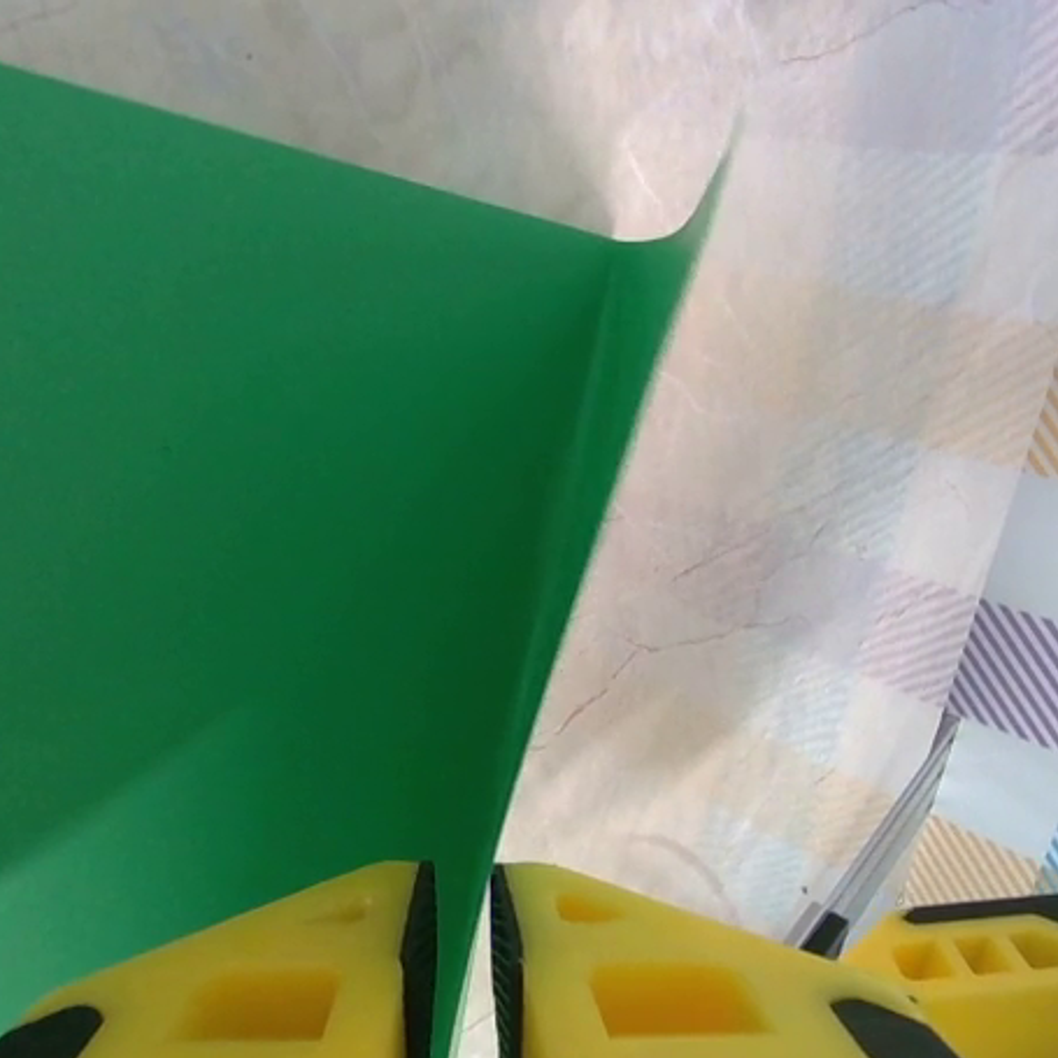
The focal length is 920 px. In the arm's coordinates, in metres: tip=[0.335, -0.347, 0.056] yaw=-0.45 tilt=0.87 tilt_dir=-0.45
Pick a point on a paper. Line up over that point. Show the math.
Paper: pixel (189, 512)
Where the gripper would land: (247, 769)
Offset right in the picture ≈ -0.003 m
Offset up in the picture ≈ 0.035 m
Picture right, in the arm's axes = (cos(yaw), sin(yaw)) = (cos(-0.45), sin(-0.45)) = (0.900, -0.435)
Picture up, in the arm's axes = (-sin(yaw), cos(yaw)) = (0.435, 0.900)
Move = offset right × picture right + offset up × picture up = -0.003 × (0.900, -0.435) + 0.035 × (0.435, 0.900) = (0.013, 0.033) m
New position = tip + move = (0.335, -0.347) + (0.013, 0.033) = (0.348, -0.314) m
Distance to move = √(0.013² + 0.033²) = 0.035 m
Lined up before the move (within 0.02 m)? 0.035 ≥ 0.02, so no
